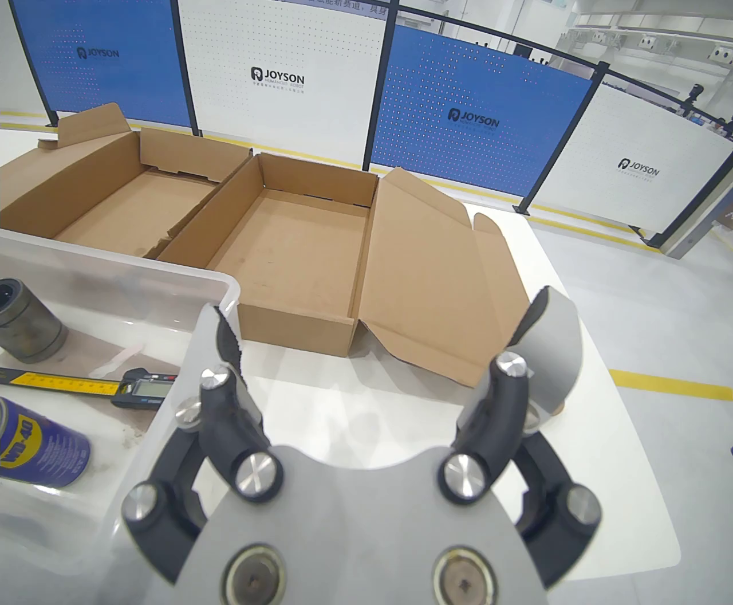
- What's the depth of point (588, 35) in this frame?
Options: 2.16 metres | 1.44 metres | 0.97 metres | 0.65 metres
- 2.16 metres
- Depth estimate for point (388, 45), please.
Options: 1.78 metres | 3.16 metres
- 1.78 metres
- Depth estimate for point (122, 369), please.
Options: 0.14 metres | 0.25 metres | 0.07 metres | 0.04 metres
- 0.25 metres
